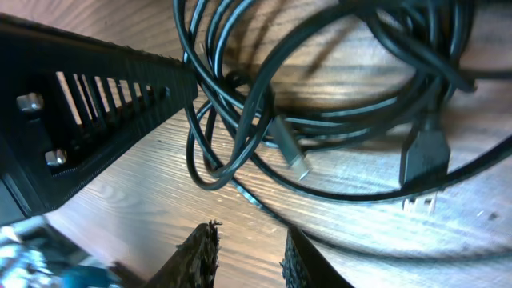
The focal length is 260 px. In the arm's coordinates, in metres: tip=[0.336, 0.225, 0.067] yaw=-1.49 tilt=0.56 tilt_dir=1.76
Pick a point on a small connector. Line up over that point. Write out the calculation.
Small connector: pixel (282, 133)
Spot straight below the gripper: (320, 154)
Offset right in the image: about -0.017 m
Offset up in the image: about 0.016 m
Image right, in the arm's axes = (cos(yaw), sin(yaw)) = (cos(-1.49), sin(-1.49)) = (0.081, -0.997)
Image up, in the arm's axes = (-sin(yaw), cos(yaw)) = (0.997, 0.081)
Move = offset right * image right + offset up * image up = -0.017 * (0.081, -0.997) + 0.016 * (0.997, 0.081) = (0.015, 0.018) m
New position = tip + move = (0.336, 0.225) + (0.015, 0.018) = (0.351, 0.243) m
Length of the move = sqrt(0.015^2 + 0.018^2) = 0.023 m
Lined up already (within 0.02 m)? 0.023 >= 0.02, so no
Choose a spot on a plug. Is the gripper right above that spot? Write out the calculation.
Plug: pixel (426, 148)
Spot straight below the gripper: (320, 154)
Offset right in the image: about 0.046 m
Offset up in the image: about 0.025 m
Image right, in the arm's axes = (cos(yaw), sin(yaw)) = (cos(-1.49), sin(-1.49)) = (0.081, -0.997)
Image up, in the arm's axes = (-sin(yaw), cos(yaw)) = (0.997, 0.081)
Move = offset right * image right + offset up * image up = 0.046 * (0.081, -0.997) + 0.025 * (0.997, 0.081) = (0.029, -0.044) m
New position = tip + move = (0.336, 0.225) + (0.029, -0.044) = (0.365, 0.181) m
Length of the move = sqrt(0.029^2 + (-0.044)^2) = 0.053 m
Lined up (within 0.02 m)? 0.053 >= 0.02, so no
